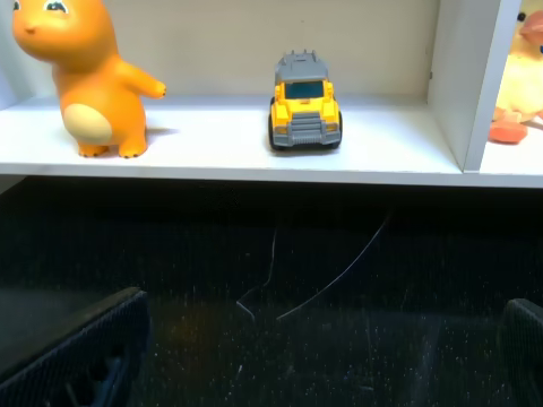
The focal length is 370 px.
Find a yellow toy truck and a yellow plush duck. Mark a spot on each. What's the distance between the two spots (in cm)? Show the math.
Yellow toy truck: pixel (304, 118), depth ≈ 29.5 cm
Yellow plush duck: pixel (528, 79), depth ≈ 32.3 cm
Offset across the image ≈ 20.3 cm
Depth offset = 32.3 − 29.5 = 2.8 cm
Total distance = √(offset across the image² + depth offset²) = √(20.3² + 2.8²) = 20.5 cm
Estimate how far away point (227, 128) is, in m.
0.379
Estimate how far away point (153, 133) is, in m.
0.373
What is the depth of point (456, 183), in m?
0.291
